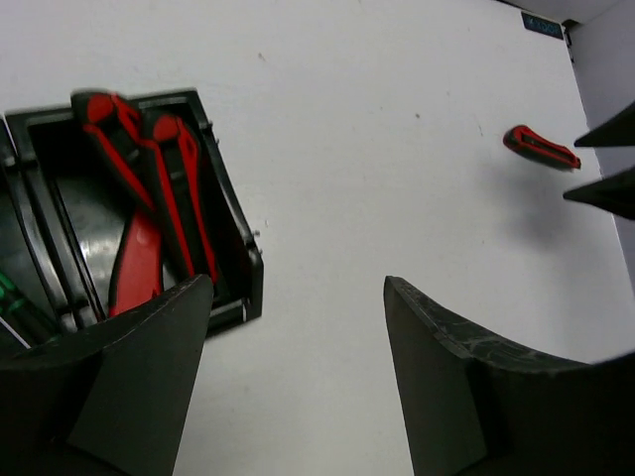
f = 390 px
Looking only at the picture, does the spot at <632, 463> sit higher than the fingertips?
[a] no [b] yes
a
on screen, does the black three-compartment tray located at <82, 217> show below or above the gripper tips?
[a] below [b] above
b
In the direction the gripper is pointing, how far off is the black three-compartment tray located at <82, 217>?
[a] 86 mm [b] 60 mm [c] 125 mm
c
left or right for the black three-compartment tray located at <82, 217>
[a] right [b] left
b
